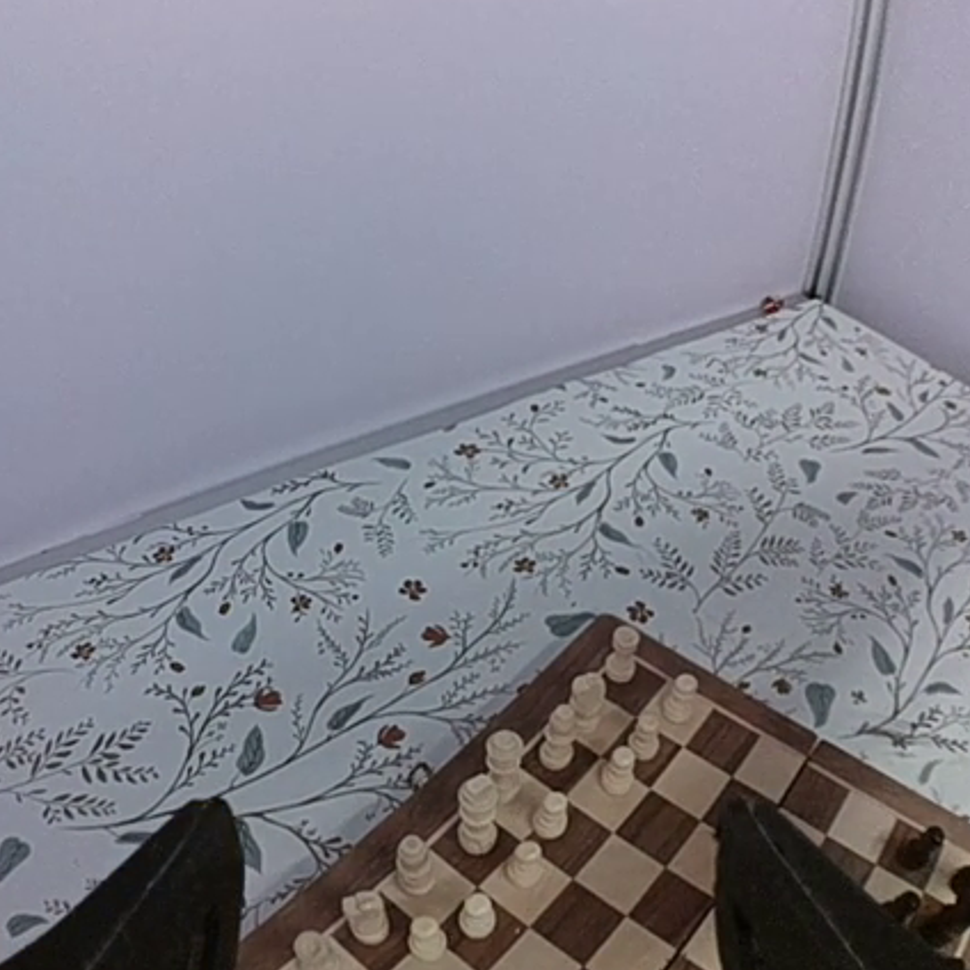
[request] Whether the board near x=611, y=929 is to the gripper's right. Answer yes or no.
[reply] Yes
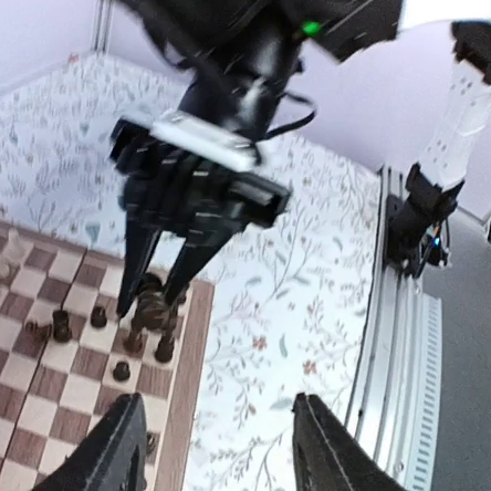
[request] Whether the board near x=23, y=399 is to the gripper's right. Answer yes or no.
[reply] No
